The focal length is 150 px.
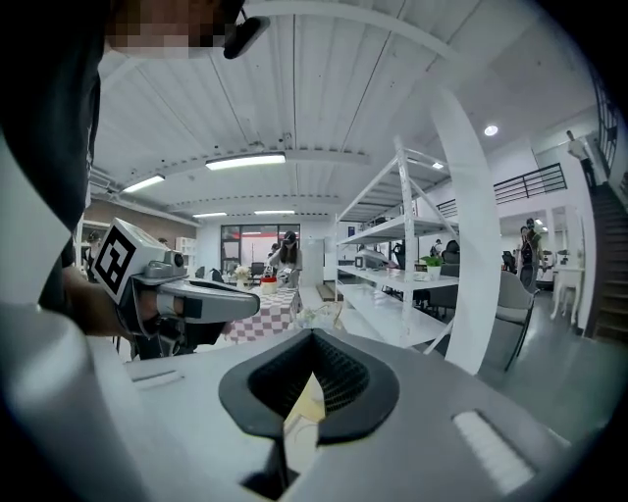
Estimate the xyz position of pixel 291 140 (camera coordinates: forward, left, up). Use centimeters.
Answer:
(184.7, 32.7, 167.8)

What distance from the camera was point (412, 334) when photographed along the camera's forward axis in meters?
0.914

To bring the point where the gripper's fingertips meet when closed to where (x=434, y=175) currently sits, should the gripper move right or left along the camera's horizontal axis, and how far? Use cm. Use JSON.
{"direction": "right", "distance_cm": 98.3}

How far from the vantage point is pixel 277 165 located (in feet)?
8.096

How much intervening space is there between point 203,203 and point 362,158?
440.9 centimetres

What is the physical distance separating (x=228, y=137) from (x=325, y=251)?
4469 mm

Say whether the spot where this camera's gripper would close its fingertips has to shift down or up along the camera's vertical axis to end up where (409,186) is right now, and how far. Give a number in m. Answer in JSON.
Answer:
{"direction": "up", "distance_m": 0.468}

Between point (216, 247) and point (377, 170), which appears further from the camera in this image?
point (216, 247)

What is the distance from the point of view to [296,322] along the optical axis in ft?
1.440

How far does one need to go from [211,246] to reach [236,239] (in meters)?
1.031

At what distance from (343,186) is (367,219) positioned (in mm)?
1395

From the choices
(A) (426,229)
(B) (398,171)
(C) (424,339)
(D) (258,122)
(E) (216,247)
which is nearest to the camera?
(C) (424,339)

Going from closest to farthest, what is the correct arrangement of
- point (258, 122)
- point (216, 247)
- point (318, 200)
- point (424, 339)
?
point (424, 339) < point (258, 122) < point (318, 200) < point (216, 247)

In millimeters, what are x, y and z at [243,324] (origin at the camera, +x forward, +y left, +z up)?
(1186, 632, -624)

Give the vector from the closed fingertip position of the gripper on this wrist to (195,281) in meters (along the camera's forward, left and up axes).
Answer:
(0.050, 0.142, 0.019)

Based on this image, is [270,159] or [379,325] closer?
[379,325]

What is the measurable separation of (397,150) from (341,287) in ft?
7.220

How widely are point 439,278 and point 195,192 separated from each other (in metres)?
4.886

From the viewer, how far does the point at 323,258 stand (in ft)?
17.882

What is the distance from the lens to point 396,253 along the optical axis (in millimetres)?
1971

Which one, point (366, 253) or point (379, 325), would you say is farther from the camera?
point (366, 253)

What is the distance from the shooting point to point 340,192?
3.730m

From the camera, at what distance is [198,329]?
0.475ft

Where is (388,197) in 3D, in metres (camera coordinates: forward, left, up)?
(1.506, -0.833, 0.645)

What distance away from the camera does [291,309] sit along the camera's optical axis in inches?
52.87

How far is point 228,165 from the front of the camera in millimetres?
1748

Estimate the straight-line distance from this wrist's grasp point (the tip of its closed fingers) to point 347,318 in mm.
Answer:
2485
